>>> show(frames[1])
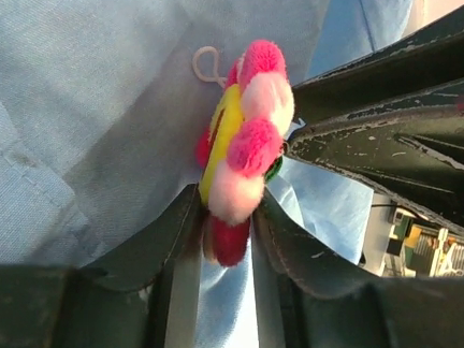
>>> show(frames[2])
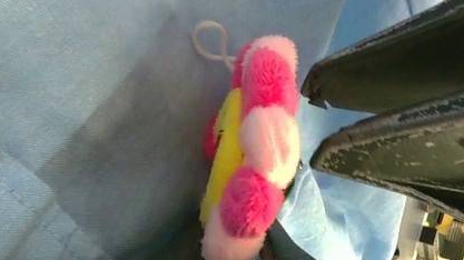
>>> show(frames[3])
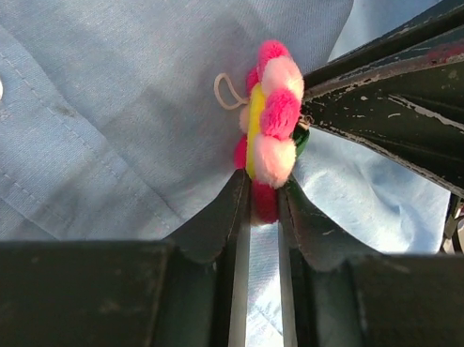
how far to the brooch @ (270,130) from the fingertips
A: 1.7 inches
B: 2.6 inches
A

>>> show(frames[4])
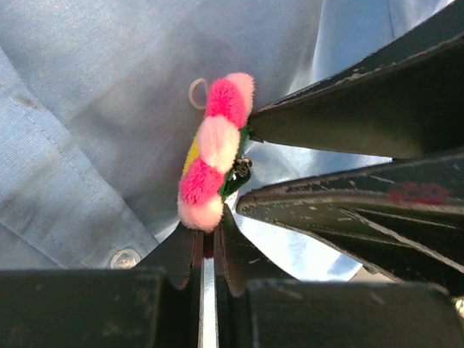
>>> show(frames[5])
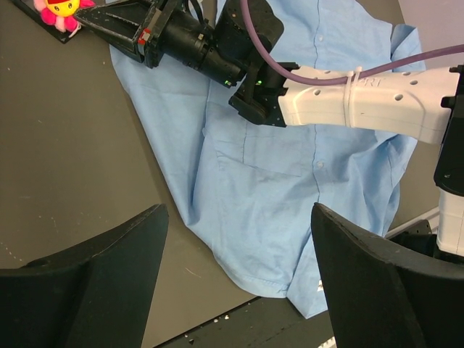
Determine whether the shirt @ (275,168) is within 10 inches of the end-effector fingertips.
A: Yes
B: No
B

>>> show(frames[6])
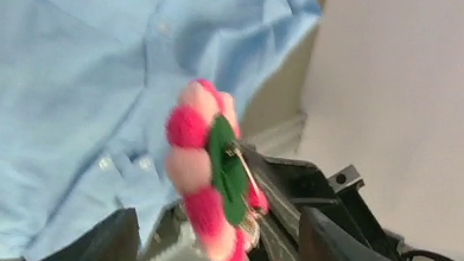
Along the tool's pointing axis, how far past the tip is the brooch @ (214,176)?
0.6 inches

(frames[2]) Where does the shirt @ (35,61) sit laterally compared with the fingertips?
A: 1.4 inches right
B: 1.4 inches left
B

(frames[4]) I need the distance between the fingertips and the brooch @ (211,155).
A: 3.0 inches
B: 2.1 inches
B

